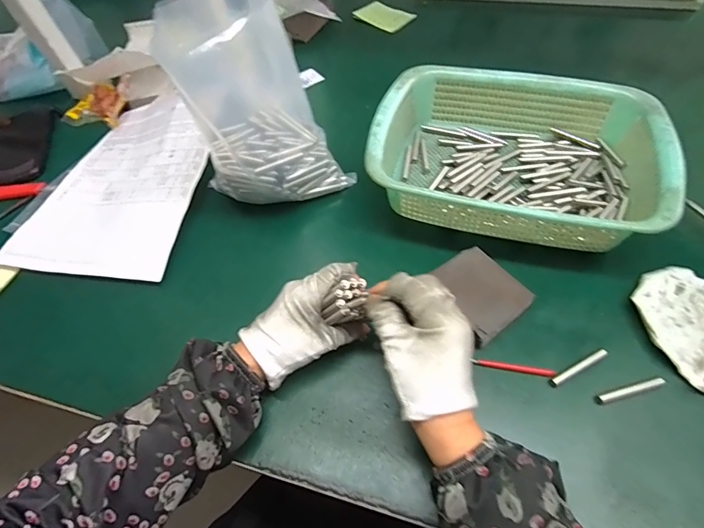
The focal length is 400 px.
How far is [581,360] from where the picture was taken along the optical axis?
349 mm

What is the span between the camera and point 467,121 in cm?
53.1

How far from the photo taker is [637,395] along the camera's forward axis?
0.326m

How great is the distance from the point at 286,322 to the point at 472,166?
0.297 m

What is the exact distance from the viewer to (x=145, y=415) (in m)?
0.306

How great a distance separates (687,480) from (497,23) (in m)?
0.814

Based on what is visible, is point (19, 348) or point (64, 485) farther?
point (19, 348)

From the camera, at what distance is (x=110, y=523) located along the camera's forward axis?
0.283 m

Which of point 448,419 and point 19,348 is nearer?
point 448,419

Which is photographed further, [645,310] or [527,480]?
[645,310]

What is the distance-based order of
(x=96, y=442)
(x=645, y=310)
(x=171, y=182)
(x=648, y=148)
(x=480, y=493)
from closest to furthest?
(x=480, y=493) < (x=96, y=442) < (x=645, y=310) < (x=648, y=148) < (x=171, y=182)

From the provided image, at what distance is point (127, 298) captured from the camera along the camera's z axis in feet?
1.458

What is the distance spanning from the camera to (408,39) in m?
0.826

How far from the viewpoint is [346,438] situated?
339mm

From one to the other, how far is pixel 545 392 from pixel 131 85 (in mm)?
738

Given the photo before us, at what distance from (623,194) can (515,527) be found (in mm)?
360

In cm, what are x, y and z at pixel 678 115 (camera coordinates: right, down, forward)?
(45.6, -20.7, 54.3)

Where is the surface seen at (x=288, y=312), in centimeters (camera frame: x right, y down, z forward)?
(-5.3, 4.0, 34.1)

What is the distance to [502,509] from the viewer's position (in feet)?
0.768

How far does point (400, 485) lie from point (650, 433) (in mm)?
201

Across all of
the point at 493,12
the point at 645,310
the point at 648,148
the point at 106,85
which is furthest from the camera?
the point at 493,12

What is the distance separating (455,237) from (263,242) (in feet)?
0.743

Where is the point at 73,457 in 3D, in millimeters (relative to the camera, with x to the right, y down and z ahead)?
(-191, 133, 285)
